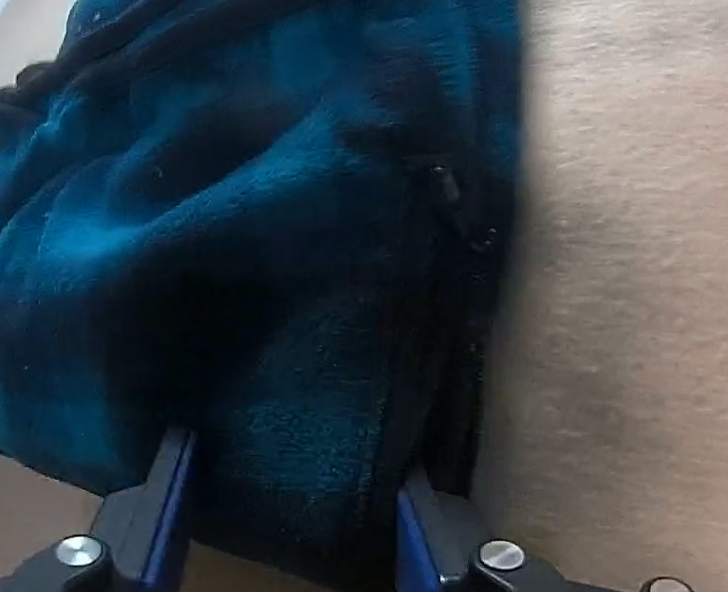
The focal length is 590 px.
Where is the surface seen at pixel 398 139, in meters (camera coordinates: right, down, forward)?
(0.008, -0.033, 0.121)

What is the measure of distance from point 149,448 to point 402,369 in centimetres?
5.8

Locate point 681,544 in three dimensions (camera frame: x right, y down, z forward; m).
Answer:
(0.066, 0.050, 0.099)

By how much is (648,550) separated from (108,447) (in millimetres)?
119

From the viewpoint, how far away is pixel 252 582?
135 mm

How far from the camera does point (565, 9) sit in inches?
6.79

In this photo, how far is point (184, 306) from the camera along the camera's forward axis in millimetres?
120

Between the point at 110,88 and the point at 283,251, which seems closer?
the point at 283,251

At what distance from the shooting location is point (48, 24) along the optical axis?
16.21 inches

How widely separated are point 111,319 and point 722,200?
146 millimetres

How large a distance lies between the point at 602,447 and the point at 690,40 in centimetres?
12.1

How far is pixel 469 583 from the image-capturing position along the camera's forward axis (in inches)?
3.01

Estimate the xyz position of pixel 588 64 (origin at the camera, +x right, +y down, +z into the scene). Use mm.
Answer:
(70, -69, 158)

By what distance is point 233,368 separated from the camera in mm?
121

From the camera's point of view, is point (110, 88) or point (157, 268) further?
point (110, 88)

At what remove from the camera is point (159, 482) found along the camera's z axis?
95 millimetres

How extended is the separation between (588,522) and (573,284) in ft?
0.179

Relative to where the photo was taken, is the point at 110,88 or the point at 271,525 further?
the point at 110,88

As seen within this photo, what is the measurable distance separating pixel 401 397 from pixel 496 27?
111mm

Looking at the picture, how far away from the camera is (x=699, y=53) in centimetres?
14.1

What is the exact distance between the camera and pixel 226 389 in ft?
0.393
